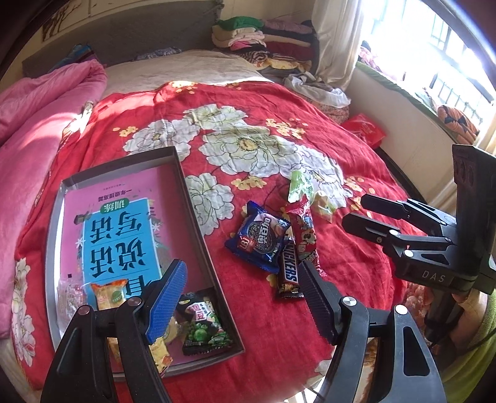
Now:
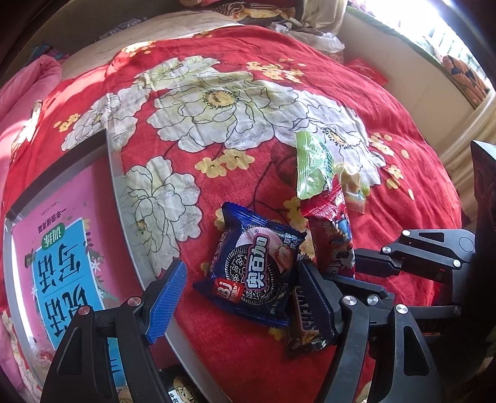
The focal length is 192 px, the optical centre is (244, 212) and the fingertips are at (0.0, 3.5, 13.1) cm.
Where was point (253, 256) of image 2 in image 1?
[262, 227]
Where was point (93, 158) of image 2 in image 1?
[159, 163]
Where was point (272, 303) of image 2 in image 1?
[270, 254]
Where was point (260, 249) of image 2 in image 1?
[266, 224]
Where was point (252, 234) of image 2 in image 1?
[262, 216]
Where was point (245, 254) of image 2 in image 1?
[258, 225]
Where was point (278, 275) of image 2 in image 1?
[275, 238]
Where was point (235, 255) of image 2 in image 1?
[253, 225]
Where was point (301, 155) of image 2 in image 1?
[292, 183]
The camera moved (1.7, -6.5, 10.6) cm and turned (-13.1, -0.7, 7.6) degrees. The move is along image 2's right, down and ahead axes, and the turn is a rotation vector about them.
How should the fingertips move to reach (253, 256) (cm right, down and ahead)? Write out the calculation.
Same point in image 1: (262, 227)
Lens distortion: small
Without the rotation = (262, 227) rotated by (13.1, 0.7, -7.6) degrees = (263, 180)
Shift in y = 180 − 256 = -76 px
Pixels from centre = 180 − 212 = -32 px
Depth = (focal length × move down − pixels from centre × move ahead) / shift = (192 × (-6.5) − (-32) × 10.6) / (-76) = (-1248 − (-339.2)) / (-76) = -908.8 / (-76) = 12.0 cm
Right of the camera = (x − centre x) × depth / focal length = (253 − 244) × 12.0 / 192 = 0.6 cm
Down from the camera = (y − centre y) × depth / focal length = (256 − 212) × 12.0 / 192 = 2.8 cm
Offset = (right, down, depth) − fingertips = (0.6, 2.8, 12.0) − (0.0, 3.5, 13.1) = (0.6, -0.7, -1.1) cm
If I closed now, would that point be between the fingertips? yes
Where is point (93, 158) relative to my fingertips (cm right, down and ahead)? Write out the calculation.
Same point in image 1: (159, 163)
Lens distortion: too large to triangulate
Depth ≈ 15.6 cm
Right of the camera ≈ -16.6 cm
Down from the camera ≈ -5.9 cm
Offset = (right, down, depth) − fingertips = (-16.6, -5.9, 15.6) − (0.0, 3.5, 13.1) = (-16.6, -9.4, 2.5) cm
If I closed now, would that point be between the fingertips? no
